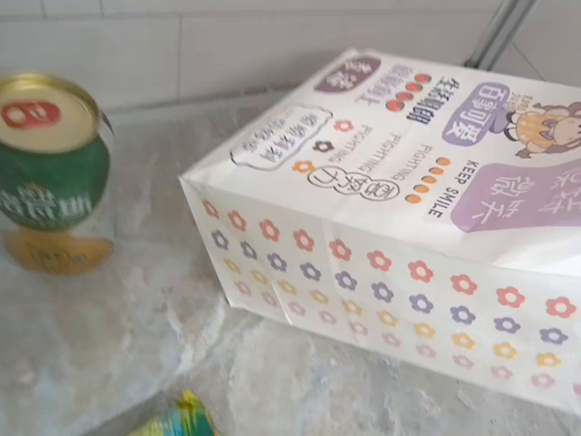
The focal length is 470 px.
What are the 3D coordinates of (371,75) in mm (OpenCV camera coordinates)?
(64, -103, 367)

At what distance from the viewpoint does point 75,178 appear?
0.30 meters

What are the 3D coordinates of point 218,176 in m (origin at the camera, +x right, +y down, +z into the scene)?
(-0.039, -0.022, 0.300)

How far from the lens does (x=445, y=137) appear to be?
29.8 cm

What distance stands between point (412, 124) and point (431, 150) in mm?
32

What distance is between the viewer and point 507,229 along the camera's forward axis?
0.22m

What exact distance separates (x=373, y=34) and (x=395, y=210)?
39.0 centimetres

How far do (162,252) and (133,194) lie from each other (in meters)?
0.06

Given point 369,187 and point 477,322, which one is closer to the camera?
point 477,322

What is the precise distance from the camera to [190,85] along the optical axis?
20.16 inches

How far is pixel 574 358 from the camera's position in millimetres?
214

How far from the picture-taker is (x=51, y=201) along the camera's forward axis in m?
0.30

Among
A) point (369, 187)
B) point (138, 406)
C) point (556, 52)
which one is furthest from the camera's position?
point (556, 52)

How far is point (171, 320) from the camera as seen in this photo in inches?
14.59

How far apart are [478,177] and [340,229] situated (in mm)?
86

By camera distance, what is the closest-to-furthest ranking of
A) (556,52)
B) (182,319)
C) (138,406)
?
(138,406)
(182,319)
(556,52)

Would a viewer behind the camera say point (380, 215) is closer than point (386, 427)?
Yes

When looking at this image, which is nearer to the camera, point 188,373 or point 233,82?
point 188,373

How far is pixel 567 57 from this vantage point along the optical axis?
59.7 cm

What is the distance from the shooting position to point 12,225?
32.5 cm

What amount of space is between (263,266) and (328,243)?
5.8cm

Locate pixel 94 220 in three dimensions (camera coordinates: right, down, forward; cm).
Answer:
(-11.5, 0.3, 33.5)

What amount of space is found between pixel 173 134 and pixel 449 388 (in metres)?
0.33
